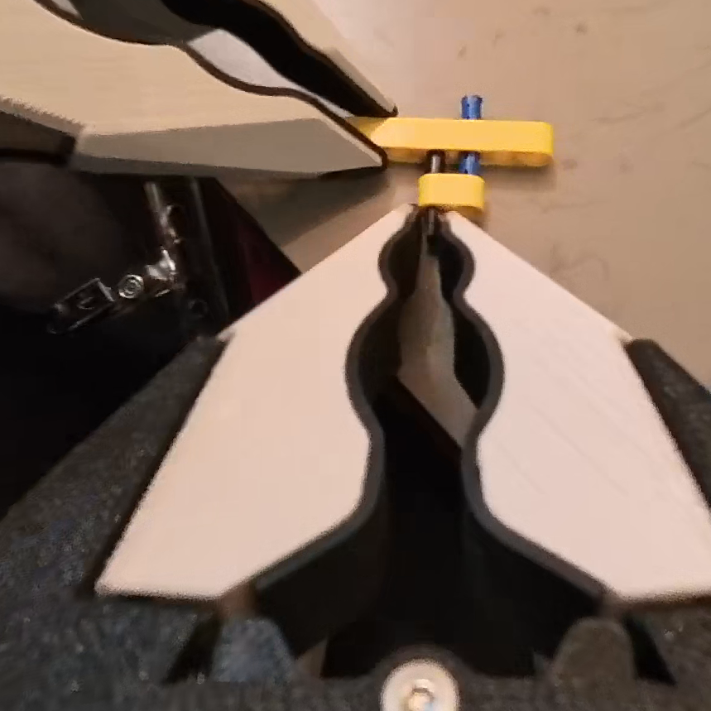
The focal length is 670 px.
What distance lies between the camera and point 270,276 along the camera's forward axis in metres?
0.247

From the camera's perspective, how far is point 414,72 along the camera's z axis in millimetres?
162

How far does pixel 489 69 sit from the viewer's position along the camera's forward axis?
0.159 metres

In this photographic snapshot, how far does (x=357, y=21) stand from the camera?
0.168m

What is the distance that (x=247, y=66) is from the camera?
16.8 cm
